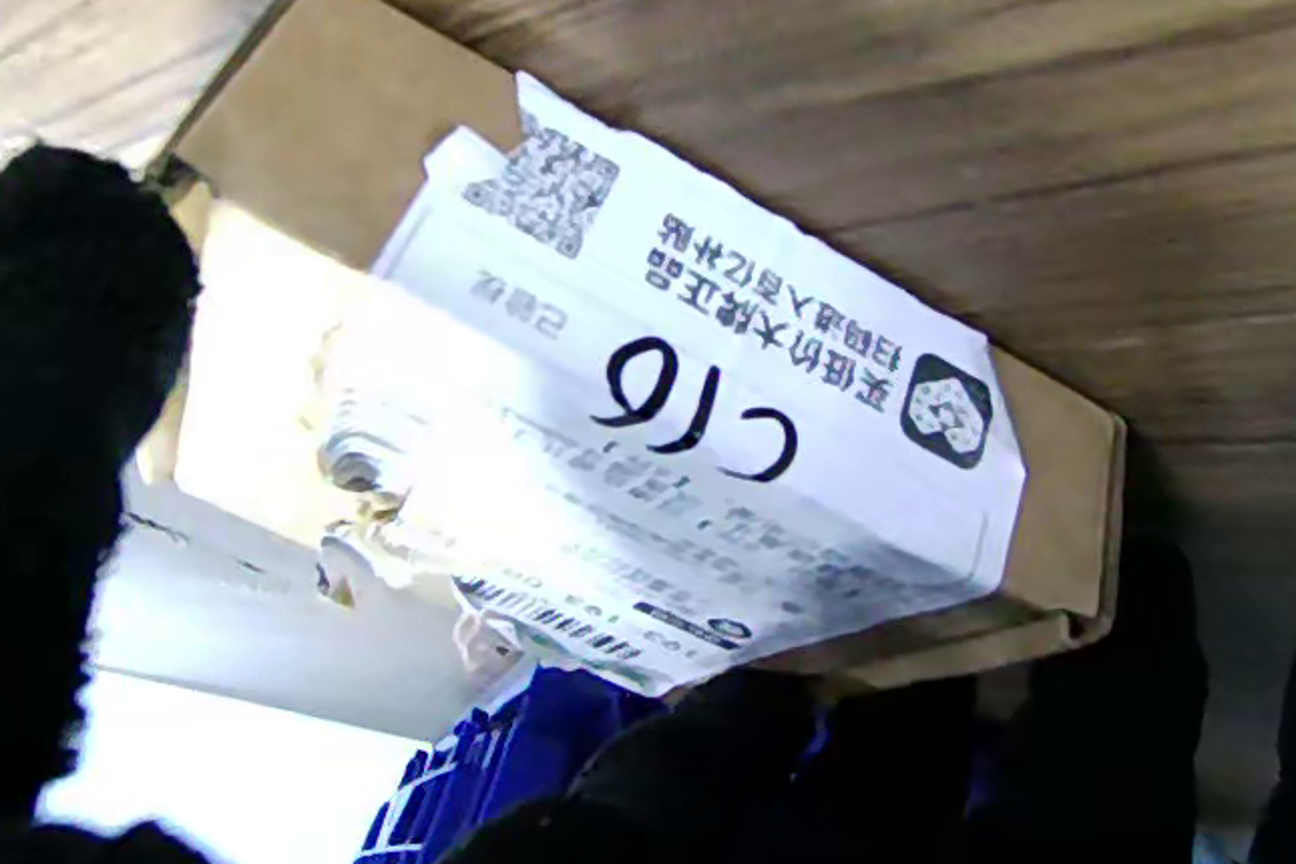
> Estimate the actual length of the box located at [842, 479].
9.5 cm
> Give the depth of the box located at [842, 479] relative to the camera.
10.5 cm
